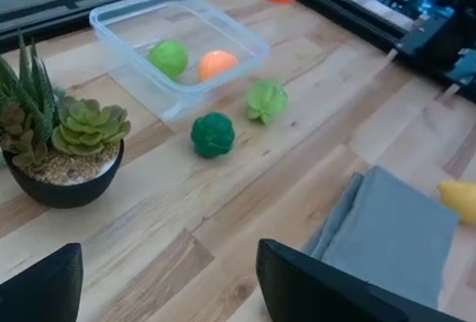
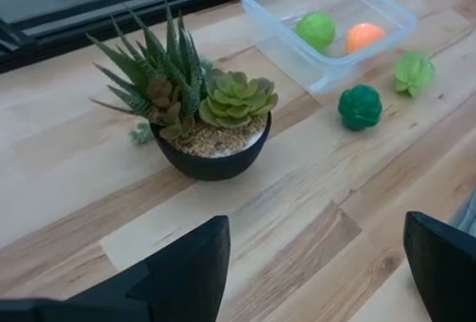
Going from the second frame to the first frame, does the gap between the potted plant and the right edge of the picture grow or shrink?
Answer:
Grow
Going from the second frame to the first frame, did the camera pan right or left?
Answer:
Right
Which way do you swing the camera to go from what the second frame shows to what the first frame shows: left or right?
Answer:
Right
